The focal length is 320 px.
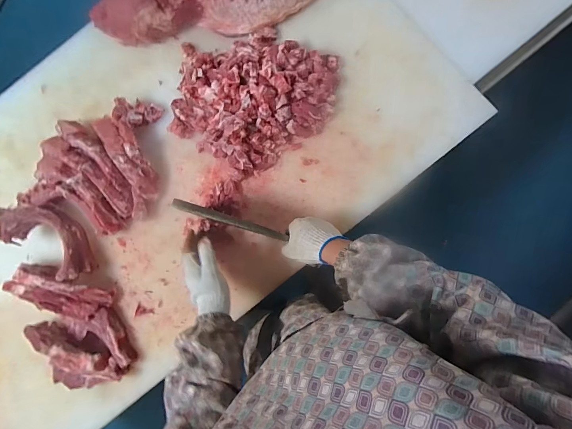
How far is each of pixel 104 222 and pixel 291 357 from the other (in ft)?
1.850

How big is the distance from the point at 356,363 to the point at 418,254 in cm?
24.9

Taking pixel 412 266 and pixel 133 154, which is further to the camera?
pixel 133 154

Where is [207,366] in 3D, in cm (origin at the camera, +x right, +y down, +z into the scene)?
(-12.4, 23.9, 50.4)

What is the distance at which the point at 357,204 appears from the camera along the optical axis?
0.709 m

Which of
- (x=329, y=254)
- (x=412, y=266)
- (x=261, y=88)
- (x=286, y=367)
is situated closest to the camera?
(x=286, y=367)

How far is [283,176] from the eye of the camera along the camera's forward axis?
727 millimetres

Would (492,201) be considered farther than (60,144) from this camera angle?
Yes

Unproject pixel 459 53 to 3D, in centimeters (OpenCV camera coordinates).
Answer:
(45.0, -41.6, 82.6)

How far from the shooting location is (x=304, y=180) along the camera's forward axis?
718mm

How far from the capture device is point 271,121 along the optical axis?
2.299 feet

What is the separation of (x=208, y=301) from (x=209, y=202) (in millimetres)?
236

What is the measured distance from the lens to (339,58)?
0.730m

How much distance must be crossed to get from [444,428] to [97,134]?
794mm

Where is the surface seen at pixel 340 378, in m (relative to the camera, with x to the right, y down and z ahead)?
(0.051, 0.154, 0.302)

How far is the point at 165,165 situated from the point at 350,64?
491 mm

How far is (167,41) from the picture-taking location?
784 millimetres

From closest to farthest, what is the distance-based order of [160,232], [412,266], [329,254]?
[412,266], [329,254], [160,232]

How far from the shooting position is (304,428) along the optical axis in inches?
11.20

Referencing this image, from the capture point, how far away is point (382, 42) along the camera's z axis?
0.716m

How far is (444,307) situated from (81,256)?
0.754 m

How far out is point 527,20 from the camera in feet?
2.560
